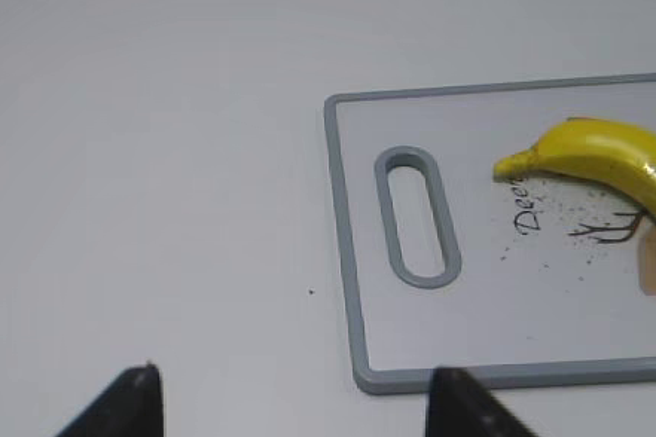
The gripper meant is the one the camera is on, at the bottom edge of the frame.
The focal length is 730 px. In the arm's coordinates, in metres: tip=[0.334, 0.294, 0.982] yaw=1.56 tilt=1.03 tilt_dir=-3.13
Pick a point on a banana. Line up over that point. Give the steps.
Banana: pixel (615, 153)
Going straight down, the gripper lands: below the picture
Gap right in the picture ~ 0.181 m
Gap up in the picture ~ 0.249 m
Picture right, in the arm's axes = (cos(yaw), sin(yaw)) = (cos(1.56), sin(1.56)) = (0.011, 1.000)
Picture up, in the arm's axes = (-sin(yaw), cos(yaw)) = (-1.000, 0.011)
Move = gap right * picture right + gap up * picture up = 0.181 * (0.011, 1.000) + 0.249 * (-1.000, 0.011) = (-0.247, 0.184) m
Target = tip + move = (0.334, 0.294) + (-0.247, 0.184) = (0.087, 0.478) m
Length of the move = sqrt((-0.247)**2 + 0.184**2) = 0.308 m
Lined up before the move (within 0.02 m)? 0.308 >= 0.02, so no
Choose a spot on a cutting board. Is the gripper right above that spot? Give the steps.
Cutting board: pixel (539, 280)
Going straight down, the gripper lands: below the picture
Gap right in the picture ~ 0.131 m
Gap up in the picture ~ 0.181 m
Picture right, in the arm's axes = (cos(yaw), sin(yaw)) = (cos(1.56), sin(1.56)) = (0.011, 1.000)
Picture up, in the arm's axes = (-sin(yaw), cos(yaw)) = (-1.000, 0.011)
Move = gap right * picture right + gap up * picture up = 0.131 * (0.011, 1.000) + 0.181 * (-1.000, 0.011) = (-0.180, 0.133) m
Target = tip + move = (0.334, 0.294) + (-0.180, 0.133) = (0.154, 0.427) m
Length of the move = sqrt((-0.180)**2 + 0.133**2) = 0.224 m
Lined up (within 0.02 m)? 0.224 >= 0.02, so no
